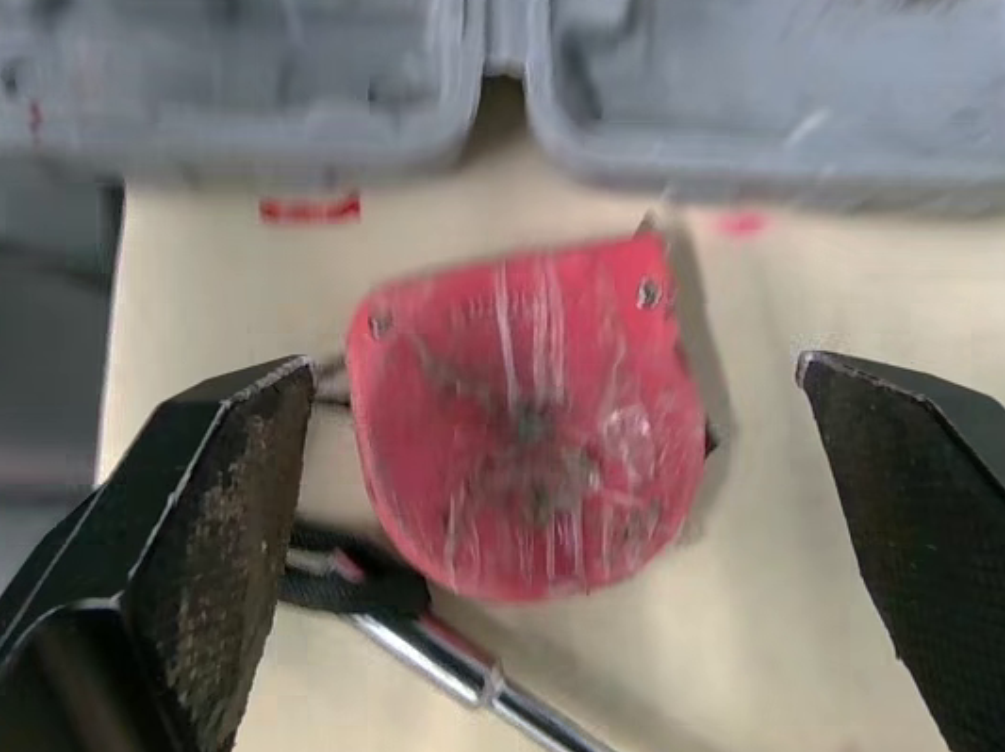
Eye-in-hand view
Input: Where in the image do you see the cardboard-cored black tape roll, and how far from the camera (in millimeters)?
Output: No cardboard-cored black tape roll visible
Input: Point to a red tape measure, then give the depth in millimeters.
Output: x=527, y=417, 125 millimetres
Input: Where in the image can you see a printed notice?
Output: Printed notice not visible
